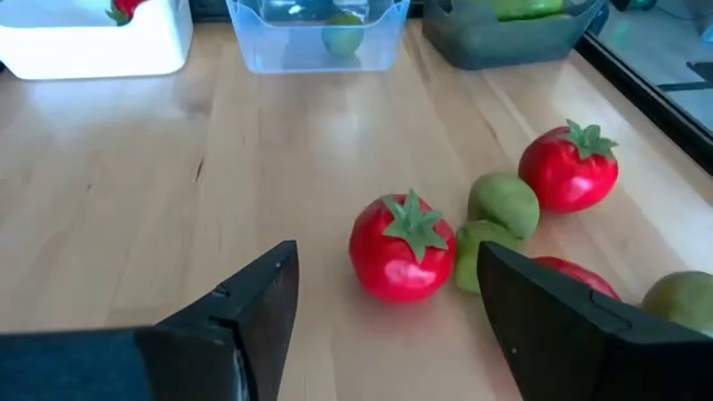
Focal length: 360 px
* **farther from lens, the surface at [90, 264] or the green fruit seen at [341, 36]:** The green fruit seen at [341, 36].
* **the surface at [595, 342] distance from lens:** 6.4 centimeters.
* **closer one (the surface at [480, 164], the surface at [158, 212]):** The surface at [158, 212].
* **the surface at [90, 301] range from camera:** 23.9 centimeters.
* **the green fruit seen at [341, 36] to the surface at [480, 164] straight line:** 20.2 centimeters.
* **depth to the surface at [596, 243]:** 29.2 centimeters.
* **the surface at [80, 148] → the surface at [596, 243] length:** 45.4 centimeters.
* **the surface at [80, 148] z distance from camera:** 33.0 centimeters.
